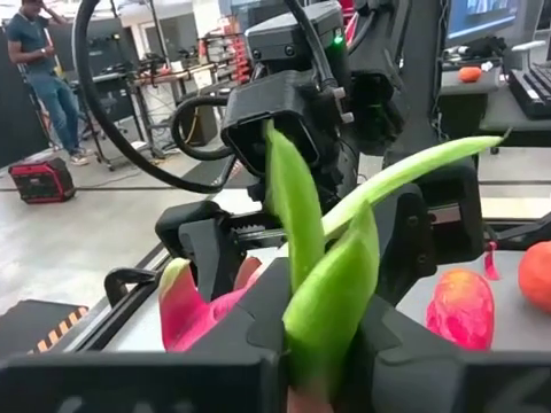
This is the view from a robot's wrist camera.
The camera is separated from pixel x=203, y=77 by 191.9 in.
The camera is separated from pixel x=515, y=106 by 35.1 in.
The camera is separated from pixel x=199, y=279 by 7.9 in.
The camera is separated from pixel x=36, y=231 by 111.7 in.
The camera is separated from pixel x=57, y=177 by 127.4 in.
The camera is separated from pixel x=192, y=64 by 195.6 in.
